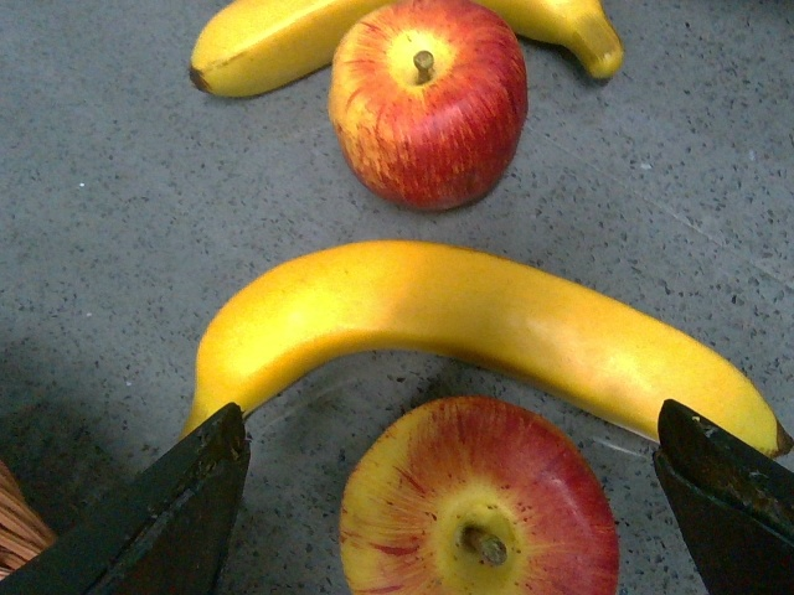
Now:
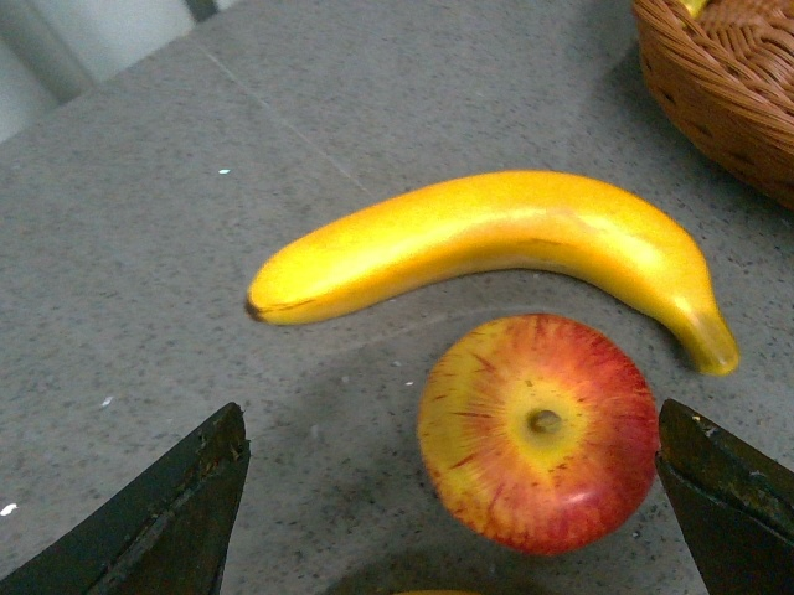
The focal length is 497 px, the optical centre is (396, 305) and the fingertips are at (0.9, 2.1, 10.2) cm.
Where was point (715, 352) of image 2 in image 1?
[600, 48]
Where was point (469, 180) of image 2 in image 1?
out of view
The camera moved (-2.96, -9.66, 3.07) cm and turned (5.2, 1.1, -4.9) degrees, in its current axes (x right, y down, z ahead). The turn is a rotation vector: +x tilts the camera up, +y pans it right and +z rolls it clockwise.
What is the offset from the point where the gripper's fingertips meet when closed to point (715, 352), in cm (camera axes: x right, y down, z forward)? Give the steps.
Match in image 1: (600, 48)
Lens distortion: small
Corrected for the turn = (600, 48) rotated by (-5.2, -1.1, 4.9) degrees = (599, 121)
Parallax in y = 121 − 352 = -231 px
Pixels from centre = 121 − 305 = -184 px
Depth = (focal length × move down − pixels from centre × move ahead) ÷ parallax = (497 × (-9.66) − (-184) × 3.07) ÷ (-231) = (-4801.02 − (-564.88)) ÷ (-231) = -4236.14 ÷ (-231) = 18.3 cm
Right of the camera ≈ 11.9 cm
Down from the camera ≈ 1.8 cm
From the fingertips = (right, down, depth) − fingertips = (11.9, 1.8, 18.3) − (0.9, 2.1, 10.2) = (11.0, -0.3, 8.1) cm
Between the fingers? no
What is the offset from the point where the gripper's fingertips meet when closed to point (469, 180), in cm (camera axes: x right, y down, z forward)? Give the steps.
Match in image 1: out of view, so can't triangulate
Estimated depth ≈ 20.4 cm
Right of the camera = (x − centre x) × depth ÷ focal length = (469 − 396) × 20.4 ÷ 497 = 3.0 cm
Down from the camera = (y − centre y) × depth ÷ focal length = (180 − 305) × 20.4 ÷ 497 = -5.1 cm
From the fingertips = (right, down, depth) − fingertips = (3.0, -5.1, 20.4) − (0.9, 2.1, 10.2) = (2.1, -7.2, 10.2) cm
Between the fingers? no
